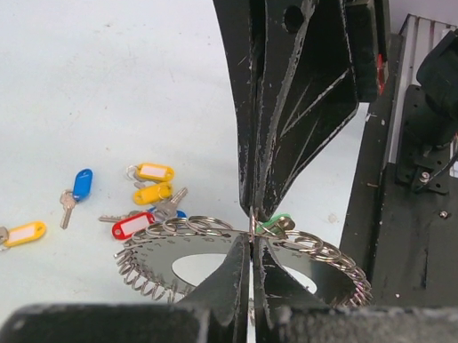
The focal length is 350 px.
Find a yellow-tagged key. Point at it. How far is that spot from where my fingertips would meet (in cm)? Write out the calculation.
Where the fingertips would meet: at (251, 243), depth ≈ 14.9 cm
Yellow-tagged key: at (28, 233), depth ≈ 38.4 cm
Forward = object depth - fingertip depth = 38.4 - 14.9 = 23.5 cm
Right of the fingertips ≈ -25.2 cm
Down from the fingertips ≈ 1.7 cm
Total distance = √(forward² + right² + down²) = √(23.5² + (-25.2)² + 1.7²) = 34.5 cm
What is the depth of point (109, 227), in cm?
40.3
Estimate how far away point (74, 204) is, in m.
0.412
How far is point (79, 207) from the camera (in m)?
0.414
